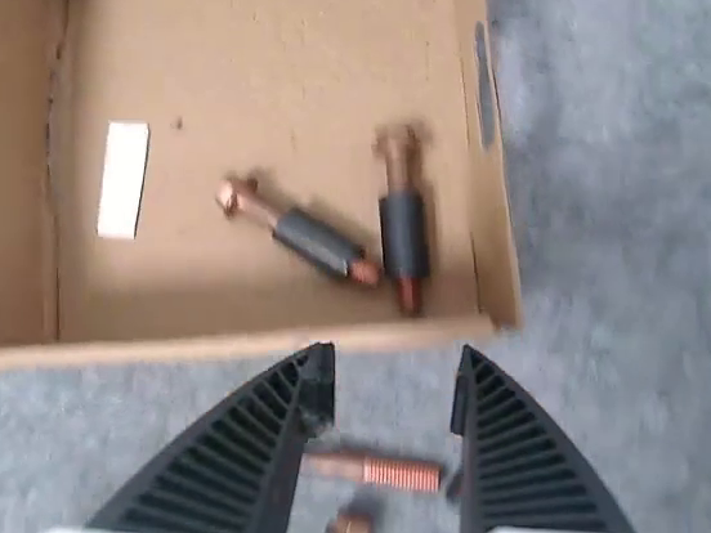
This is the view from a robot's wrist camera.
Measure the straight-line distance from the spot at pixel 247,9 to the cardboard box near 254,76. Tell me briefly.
Roughly 32 mm in a straight line.
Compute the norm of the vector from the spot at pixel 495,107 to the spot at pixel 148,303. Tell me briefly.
Somewhere around 163 mm.
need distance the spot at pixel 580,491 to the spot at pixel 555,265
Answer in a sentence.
It comes to 153 mm.
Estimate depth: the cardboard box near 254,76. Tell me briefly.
258 mm from the camera.
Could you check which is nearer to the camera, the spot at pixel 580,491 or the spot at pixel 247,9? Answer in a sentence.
The spot at pixel 580,491 is nearer.
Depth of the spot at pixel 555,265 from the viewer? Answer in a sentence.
It's roughly 229 mm from the lens.
